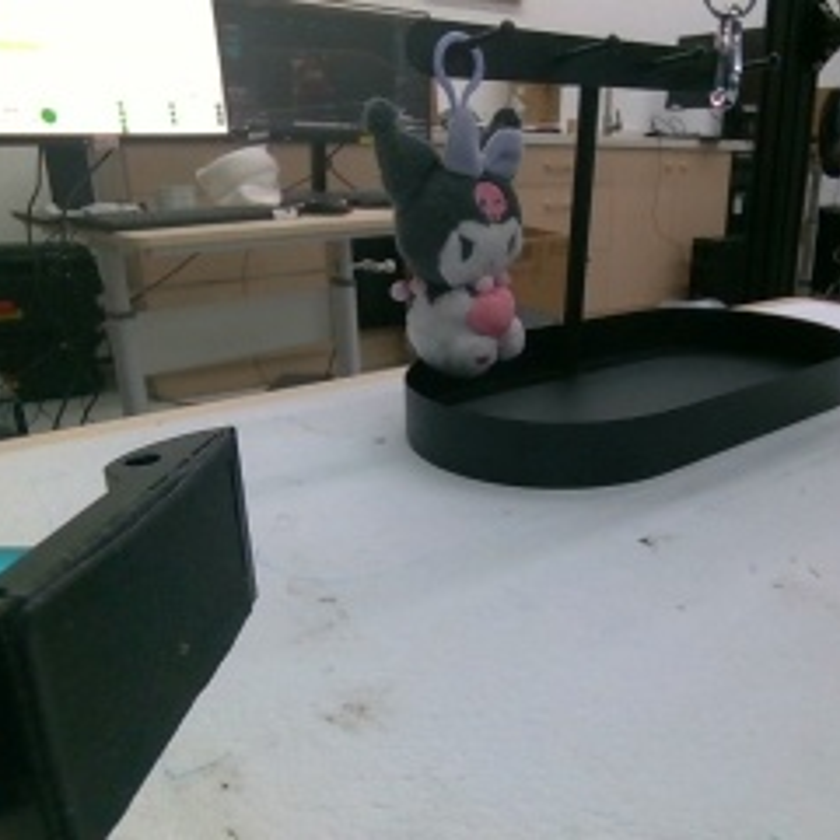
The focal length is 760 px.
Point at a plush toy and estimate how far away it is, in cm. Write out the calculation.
Position in the image: (449, 190)
Endpoints: (398, 214), (516, 196)
Apparent size = √((516 - 398)² + (214 - 196)²) = 119 px
Real size ≈ 5.7 cm
Depth = focal length × real size / apparent size = 760 × 5.7 / 119 = 36.4 cm
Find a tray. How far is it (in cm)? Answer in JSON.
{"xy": [635, 393], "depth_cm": 45.5}
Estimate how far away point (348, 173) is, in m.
2.104
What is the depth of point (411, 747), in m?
0.184
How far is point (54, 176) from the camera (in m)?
1.550
